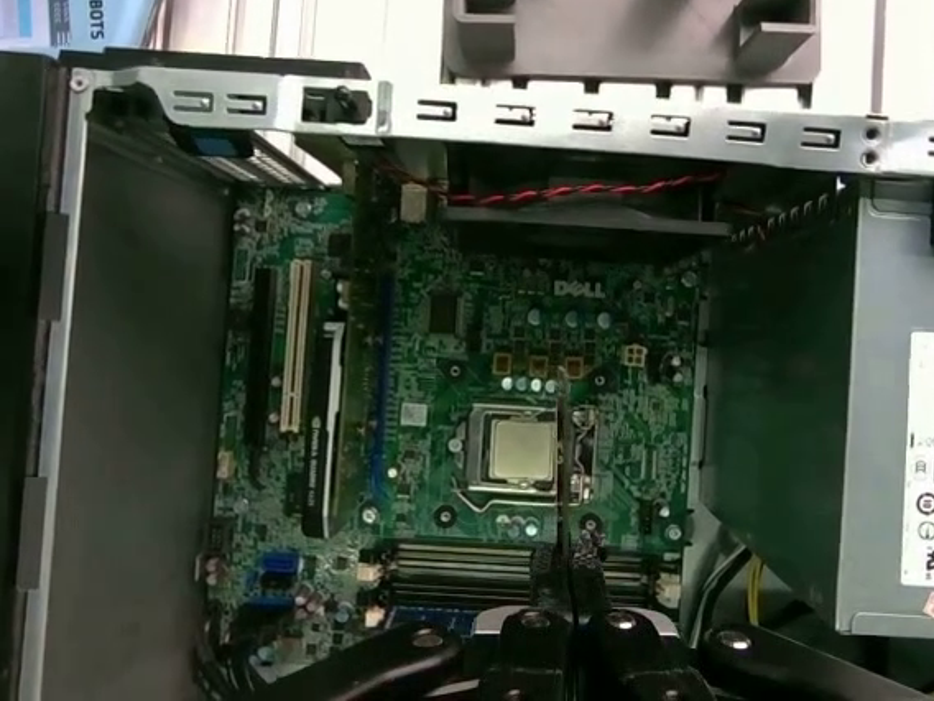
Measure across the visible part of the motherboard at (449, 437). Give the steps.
Real size ≈ 24.2 cm
Opposite edges: (222, 415), (687, 461)
Apparent size = √((687 - 222)² + (461 - 415)²) = 467 px
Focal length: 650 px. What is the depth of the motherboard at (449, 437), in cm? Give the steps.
Depth = focal length · real size / apparent size = 650 · 24.2 / 467 = 33.7 cm
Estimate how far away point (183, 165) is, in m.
0.287
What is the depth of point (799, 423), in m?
0.232
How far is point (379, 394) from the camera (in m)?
0.320
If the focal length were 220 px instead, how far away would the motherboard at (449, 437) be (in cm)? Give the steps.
Depth = focal length · real size / apparent size = 220 · 24.2 / 467 = 11.4 cm
